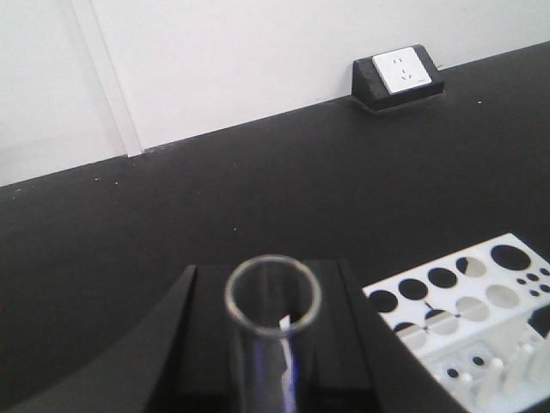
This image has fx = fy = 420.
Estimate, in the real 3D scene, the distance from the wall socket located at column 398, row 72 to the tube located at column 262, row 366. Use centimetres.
Approx. 79.1 centimetres
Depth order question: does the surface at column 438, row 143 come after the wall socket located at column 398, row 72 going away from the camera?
No
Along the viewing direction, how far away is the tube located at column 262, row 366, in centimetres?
Approx. 8.1 centimetres
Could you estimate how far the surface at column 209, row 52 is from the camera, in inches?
Approx. 28.1 inches
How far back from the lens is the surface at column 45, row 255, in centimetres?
Approx. 56.3 centimetres
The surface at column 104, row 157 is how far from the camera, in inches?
Approx. 29.4 inches
